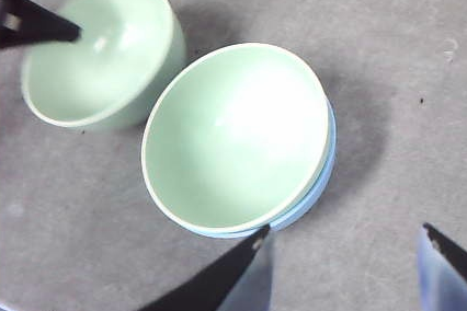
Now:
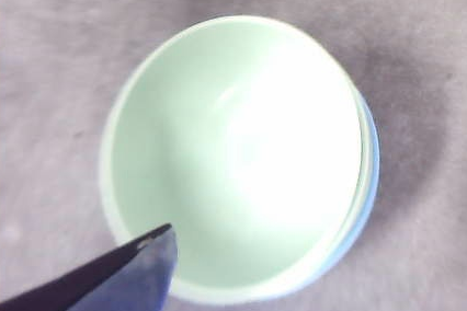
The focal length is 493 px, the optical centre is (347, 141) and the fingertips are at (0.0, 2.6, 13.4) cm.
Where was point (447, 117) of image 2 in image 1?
[390, 124]
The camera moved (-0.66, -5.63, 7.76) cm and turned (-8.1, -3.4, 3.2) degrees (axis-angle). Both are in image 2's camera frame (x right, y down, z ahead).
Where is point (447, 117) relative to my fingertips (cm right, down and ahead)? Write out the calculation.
Match in image 1: (390, 124)
Lens distortion: small
Corrected for the turn = (390, 124) rotated by (8.1, 3.4, -3.2) degrees = (418, 50)
Parallax in y = 50 - 117 = -67 px
Pixels from centre = 50 - 141 = -91 px
Depth = (focal length * move down - pixels from centre * move ahead) / parallax = (493 * (-5.63) - (-91) * 7.76) / (-67) = (-2775.59 - (-706.16)) / (-67) = -2069.43 / (-67) = 30.9 cm
Right of the camera = (x - centre x) * depth / focal length = (447 - 347) * 30.9 / 493 = 6.3 cm
Down from the camera = (y - centre y) * depth / focal length = (117 - 141) * 30.9 / 493 = -1.5 cm
Offset = (right, down, depth) - fingertips = (6.3, -1.5, 30.9) - (0.0, 2.6, 13.4) = (6.3, -4.1, 17.5) cm
Would the fingertips close on that exact spot? no
